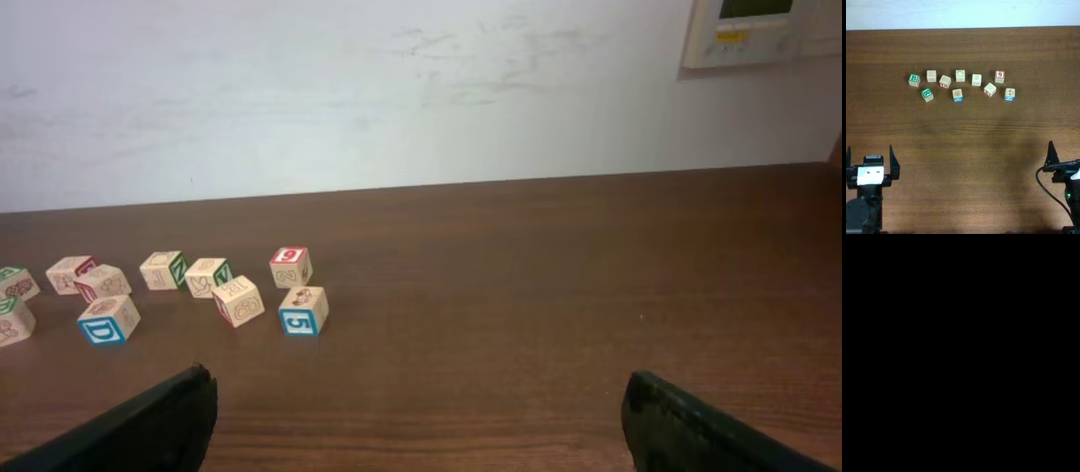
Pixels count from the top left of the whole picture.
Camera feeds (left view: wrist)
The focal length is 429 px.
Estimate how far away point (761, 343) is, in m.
0.32
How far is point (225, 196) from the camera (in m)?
0.65
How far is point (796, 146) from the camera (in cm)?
59.6
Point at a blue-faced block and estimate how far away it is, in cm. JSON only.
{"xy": [108, 319], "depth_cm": 36.3}
